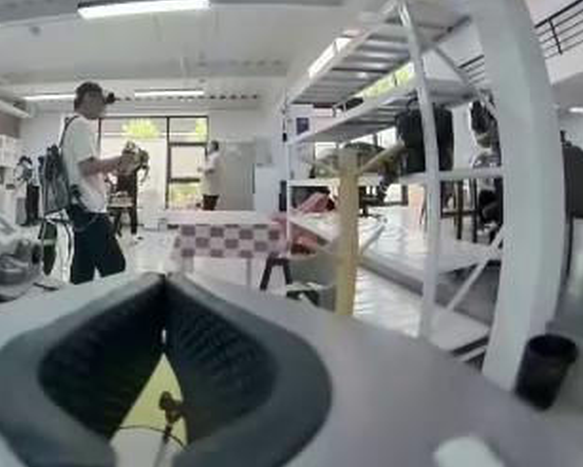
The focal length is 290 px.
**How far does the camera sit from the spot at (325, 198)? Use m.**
Its depth is about 3.82 m.

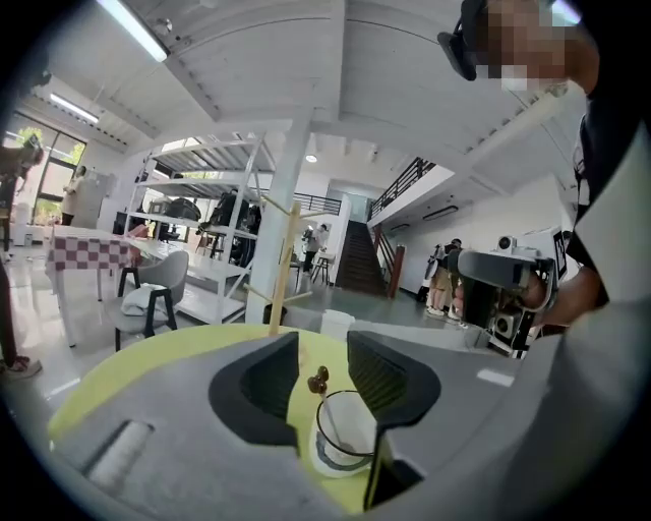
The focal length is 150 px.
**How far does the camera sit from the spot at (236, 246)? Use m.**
Its depth is about 3.57 m.

